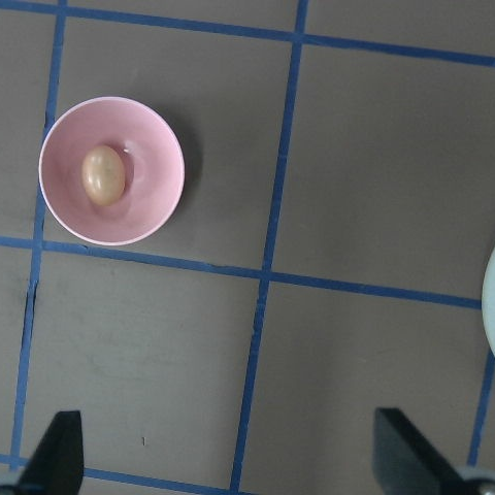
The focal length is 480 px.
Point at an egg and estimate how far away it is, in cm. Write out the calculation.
Position in the image: (103, 169)
Opposite edges: (103, 145), (103, 205)
Apparent span = 205 - 145 = 60 px
Physical span ~ 5.9 cm
Depth = focal length * physical span / apparent span = 480 * 5.9 / 60 = 47.2 cm
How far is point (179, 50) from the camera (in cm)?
48.2
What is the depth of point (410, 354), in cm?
49.1
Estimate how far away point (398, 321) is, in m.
0.489
